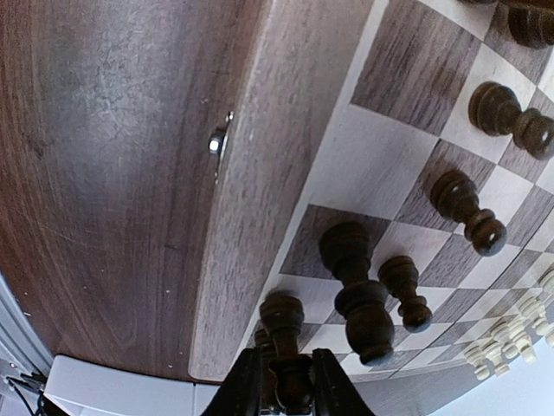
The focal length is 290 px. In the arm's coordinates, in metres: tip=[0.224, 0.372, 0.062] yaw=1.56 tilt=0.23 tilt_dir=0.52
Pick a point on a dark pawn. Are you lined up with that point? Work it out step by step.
Dark pawn: pixel (399, 275)
Where the gripper would land: (286, 363)
Offset right in the picture ≈ 0.043 m
Offset up in the picture ≈ 0.020 m
Picture right, in the arm's axes = (cos(yaw), sin(yaw)) = (cos(1.56), sin(1.56)) = (0.011, 1.000)
Picture up, in the arm's axes = (-sin(yaw), cos(yaw)) = (-1.000, 0.011)
Move = offset right * picture right + offset up * picture up = 0.043 * (0.011, 1.000) + 0.020 * (-1.000, 0.011) = (-0.020, 0.043) m
Goal = tip + move = (0.224, 0.372) + (-0.020, 0.043) = (0.204, 0.415) m
Length of the move = sqrt((-0.020)^2 + 0.043^2) = 0.047 m
Lined up (within 0.02 m)? 0.047 >= 0.02, so no
